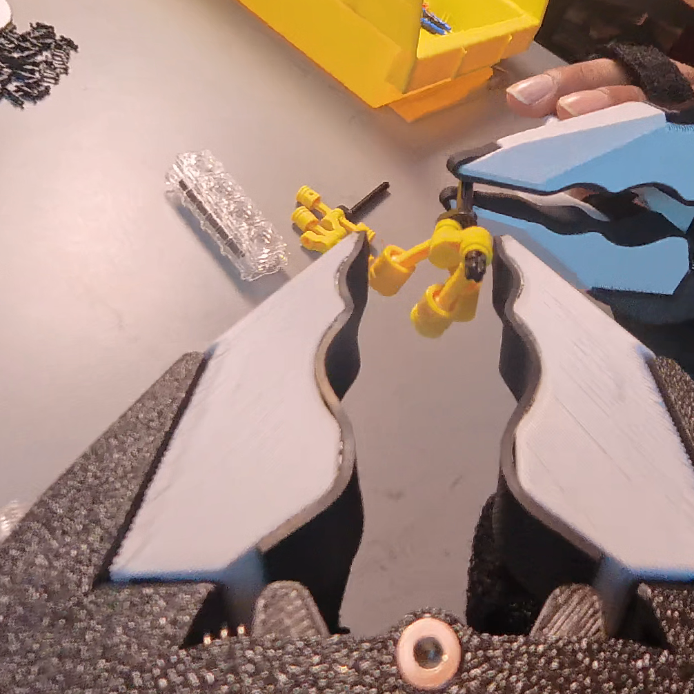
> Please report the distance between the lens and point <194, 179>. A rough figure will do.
10 in
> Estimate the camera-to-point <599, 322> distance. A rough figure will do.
4 in
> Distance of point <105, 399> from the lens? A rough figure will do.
8 in
